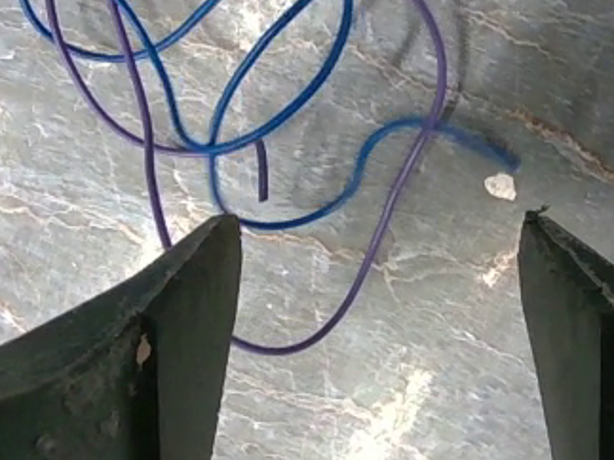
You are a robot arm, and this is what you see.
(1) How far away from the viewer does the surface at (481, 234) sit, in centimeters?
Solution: 16.7cm.
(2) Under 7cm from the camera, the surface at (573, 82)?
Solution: No.
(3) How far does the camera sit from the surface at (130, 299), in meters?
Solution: 0.106m.
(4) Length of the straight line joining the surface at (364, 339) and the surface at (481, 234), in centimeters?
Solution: 4.4cm.
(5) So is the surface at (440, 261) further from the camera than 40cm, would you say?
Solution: No.
